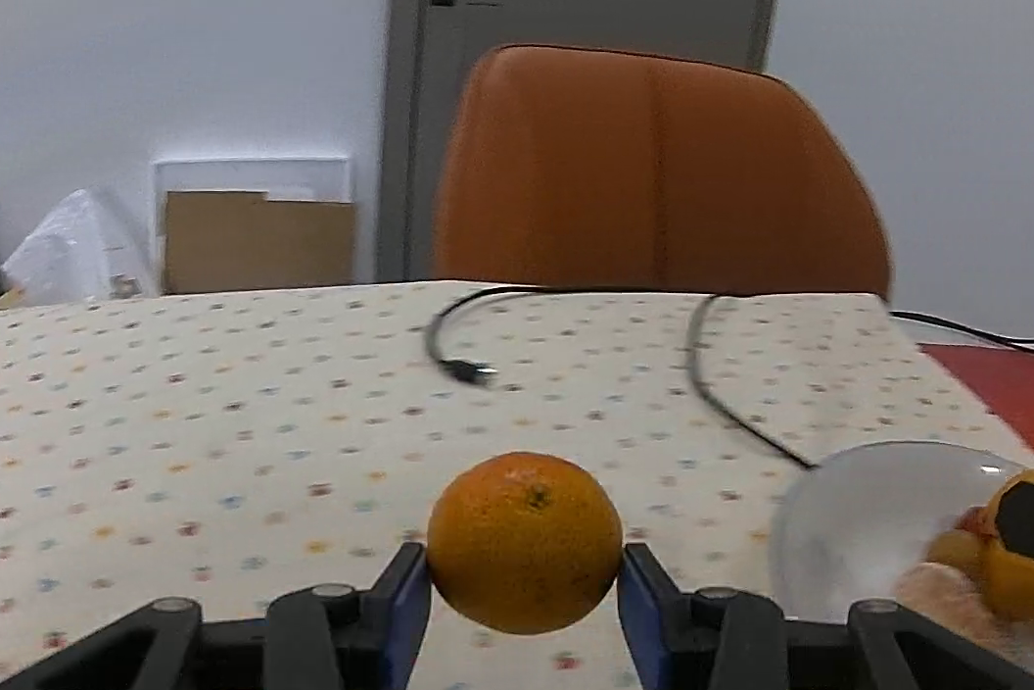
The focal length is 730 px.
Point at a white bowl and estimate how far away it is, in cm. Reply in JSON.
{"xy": [854, 521], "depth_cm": 26.8}
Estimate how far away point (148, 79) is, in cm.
133.8
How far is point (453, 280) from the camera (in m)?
0.477
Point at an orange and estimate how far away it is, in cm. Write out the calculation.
Pixel: (522, 530)
Opposite edges: (427, 542), (621, 542)
Apparent size = 621 - 427 = 194 px
True size: about 3.9 cm
Depth = focal length * true size / apparent size = 730 * 3.9 / 194 = 14.7 cm
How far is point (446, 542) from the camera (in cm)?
14.1
